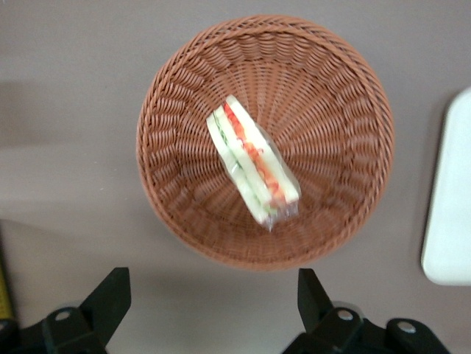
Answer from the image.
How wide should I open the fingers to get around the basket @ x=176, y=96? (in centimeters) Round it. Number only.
29

